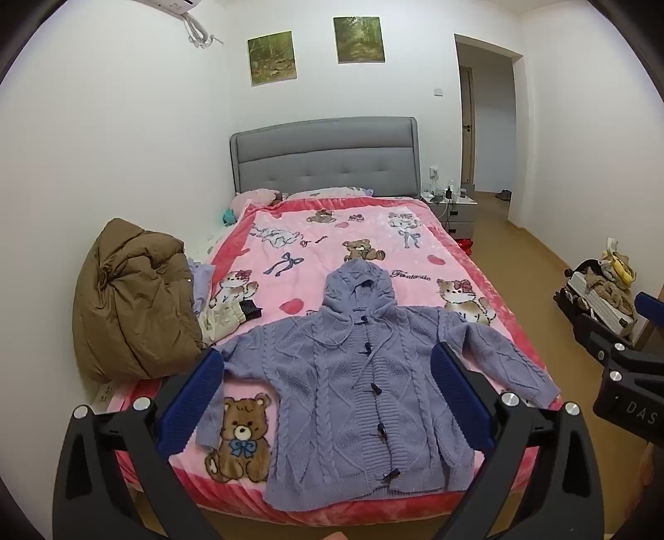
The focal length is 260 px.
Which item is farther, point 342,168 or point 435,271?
point 342,168

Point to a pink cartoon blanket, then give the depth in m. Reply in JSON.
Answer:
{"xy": [332, 237], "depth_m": 1.293}

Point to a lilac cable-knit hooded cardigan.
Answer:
(353, 395)

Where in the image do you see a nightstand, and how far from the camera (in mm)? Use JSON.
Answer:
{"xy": [452, 208], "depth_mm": 1841}

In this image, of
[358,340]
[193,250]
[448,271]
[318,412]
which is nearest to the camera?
[318,412]

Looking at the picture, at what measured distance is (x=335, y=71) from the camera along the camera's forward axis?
5.359 ft

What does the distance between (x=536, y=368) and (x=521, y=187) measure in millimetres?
2575

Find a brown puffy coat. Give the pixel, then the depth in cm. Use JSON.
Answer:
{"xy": [133, 299], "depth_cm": 54.7}

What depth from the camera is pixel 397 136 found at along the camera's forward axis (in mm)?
1805

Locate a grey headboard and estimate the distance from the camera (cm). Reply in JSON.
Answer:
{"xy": [324, 158], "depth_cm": 189.6}

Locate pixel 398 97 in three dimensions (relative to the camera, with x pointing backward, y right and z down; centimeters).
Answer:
(-173.0, 59.6, -155.2)

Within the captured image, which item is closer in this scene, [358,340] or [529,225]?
[358,340]

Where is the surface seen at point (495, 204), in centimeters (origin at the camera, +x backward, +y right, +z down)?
(-309.0, 247.0, -109.6)

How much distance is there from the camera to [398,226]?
1346mm

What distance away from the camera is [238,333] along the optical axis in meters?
0.749

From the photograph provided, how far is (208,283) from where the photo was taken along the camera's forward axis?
33.78 inches

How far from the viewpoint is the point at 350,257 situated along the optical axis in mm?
1096

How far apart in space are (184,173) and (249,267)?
30.30 inches

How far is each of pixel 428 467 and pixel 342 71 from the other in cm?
245.9

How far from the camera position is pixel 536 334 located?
1.152 meters

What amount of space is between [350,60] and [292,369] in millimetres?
2301

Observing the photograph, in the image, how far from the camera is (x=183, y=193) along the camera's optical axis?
1245 millimetres
